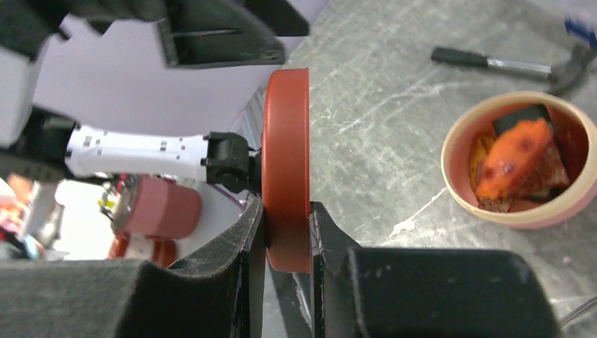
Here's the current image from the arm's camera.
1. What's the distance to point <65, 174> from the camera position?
I'd say 43.3 cm.
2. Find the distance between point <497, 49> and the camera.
Depth: 34.6 cm.
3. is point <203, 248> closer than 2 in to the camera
No
